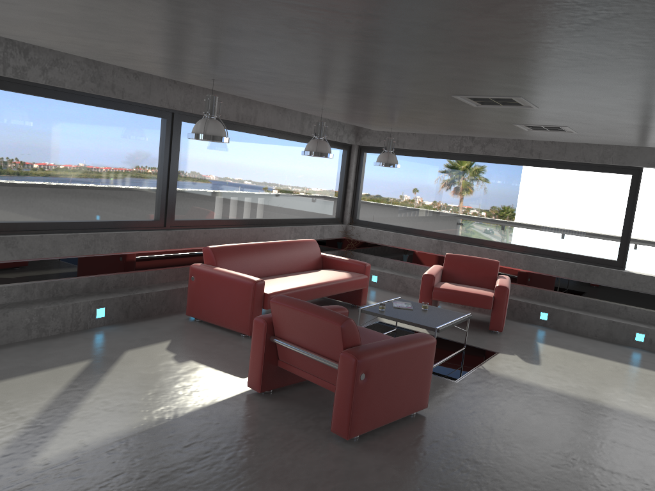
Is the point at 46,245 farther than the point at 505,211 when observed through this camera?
No

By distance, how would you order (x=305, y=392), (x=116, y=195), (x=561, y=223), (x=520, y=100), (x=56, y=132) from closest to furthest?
(x=520, y=100) → (x=305, y=392) → (x=56, y=132) → (x=116, y=195) → (x=561, y=223)

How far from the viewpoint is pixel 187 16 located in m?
2.98

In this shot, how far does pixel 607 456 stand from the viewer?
4341 mm

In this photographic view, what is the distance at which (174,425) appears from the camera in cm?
407

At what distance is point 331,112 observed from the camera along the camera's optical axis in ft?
23.1

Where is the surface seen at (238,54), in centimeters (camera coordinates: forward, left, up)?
(387, 61, 131)

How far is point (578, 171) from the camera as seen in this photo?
858 centimetres

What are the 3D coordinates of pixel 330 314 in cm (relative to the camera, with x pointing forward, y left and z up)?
(420, -2, -51)

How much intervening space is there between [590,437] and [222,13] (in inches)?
167

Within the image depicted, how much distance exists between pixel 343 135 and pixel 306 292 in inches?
163

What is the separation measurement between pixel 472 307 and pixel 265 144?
4124 mm

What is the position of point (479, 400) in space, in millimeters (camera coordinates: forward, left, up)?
(5192, -1390, -1420)

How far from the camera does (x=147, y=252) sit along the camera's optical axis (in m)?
6.89

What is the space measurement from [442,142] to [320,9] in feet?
23.8

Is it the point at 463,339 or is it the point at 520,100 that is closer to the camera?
the point at 520,100

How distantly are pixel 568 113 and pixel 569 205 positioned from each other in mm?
4109

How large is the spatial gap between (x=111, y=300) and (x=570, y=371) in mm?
5151

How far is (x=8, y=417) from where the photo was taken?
392 centimetres

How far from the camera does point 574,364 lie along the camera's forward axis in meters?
6.66

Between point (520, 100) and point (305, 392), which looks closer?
point (520, 100)

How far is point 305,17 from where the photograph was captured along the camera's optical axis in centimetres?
275

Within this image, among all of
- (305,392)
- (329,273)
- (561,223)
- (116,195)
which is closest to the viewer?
(305,392)
